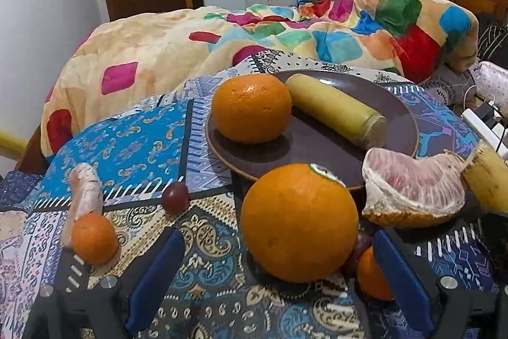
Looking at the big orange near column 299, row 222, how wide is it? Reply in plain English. I'd put it at 5.9 centimetres.
